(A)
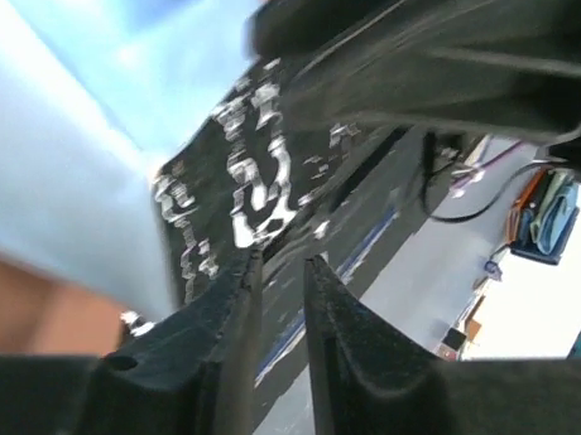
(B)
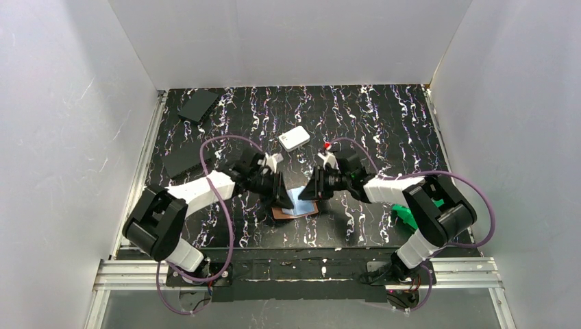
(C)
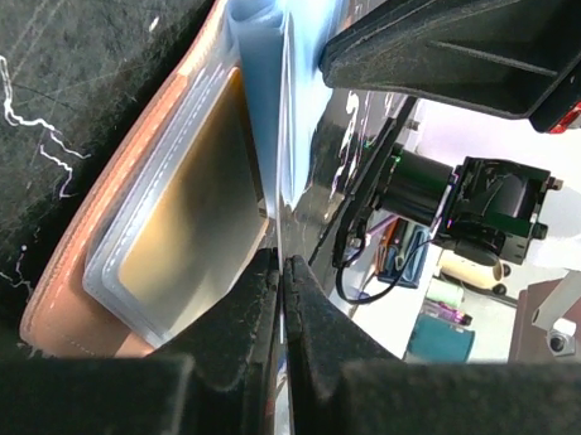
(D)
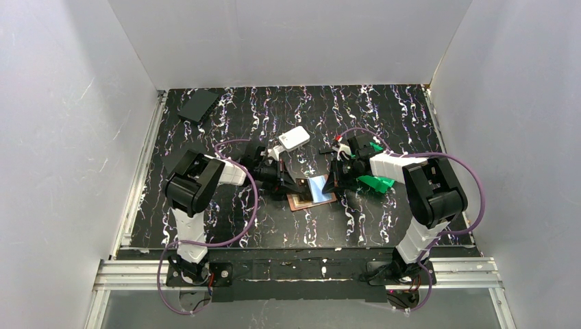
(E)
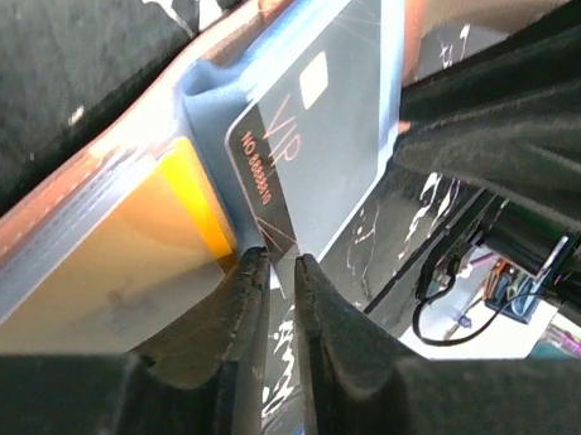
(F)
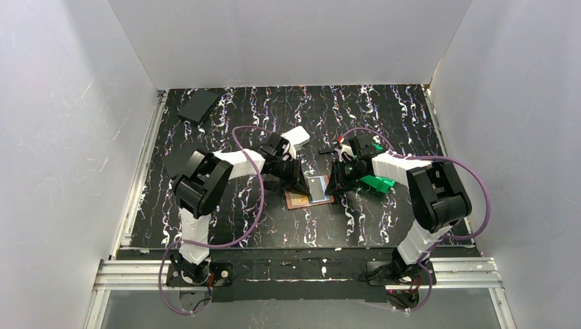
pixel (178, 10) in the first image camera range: 16.2 cm.
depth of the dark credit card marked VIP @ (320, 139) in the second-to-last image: 13.8 cm.
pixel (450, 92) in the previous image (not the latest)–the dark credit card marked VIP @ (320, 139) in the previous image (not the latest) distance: 5.4 cm.
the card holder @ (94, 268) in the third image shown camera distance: 10.6 cm.
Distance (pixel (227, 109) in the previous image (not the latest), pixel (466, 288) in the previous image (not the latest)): 62.3 cm.
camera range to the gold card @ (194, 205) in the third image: 14.0 cm.
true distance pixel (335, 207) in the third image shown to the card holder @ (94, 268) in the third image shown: 28.4 cm.
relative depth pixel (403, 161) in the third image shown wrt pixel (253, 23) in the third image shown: 38.1 cm.
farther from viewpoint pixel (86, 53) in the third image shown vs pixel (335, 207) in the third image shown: Pixel (335, 207) in the third image shown.
